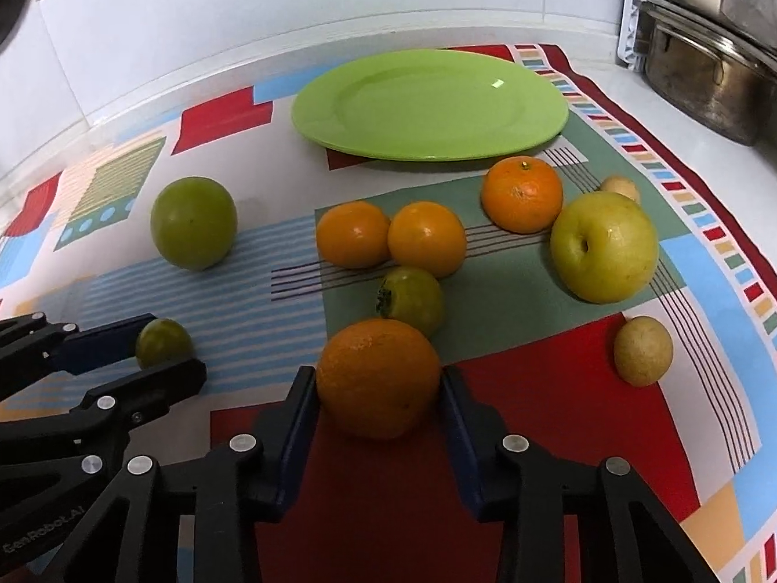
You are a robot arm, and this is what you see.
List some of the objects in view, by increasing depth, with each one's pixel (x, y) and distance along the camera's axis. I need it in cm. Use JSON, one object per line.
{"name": "yellow-green apple", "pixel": [604, 247], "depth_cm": 11.7}
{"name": "green tomato", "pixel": [412, 296], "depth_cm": 13.0}
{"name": "green tomato", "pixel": [193, 220], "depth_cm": 15.6}
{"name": "green plate", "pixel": [421, 104], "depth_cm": 26.7}

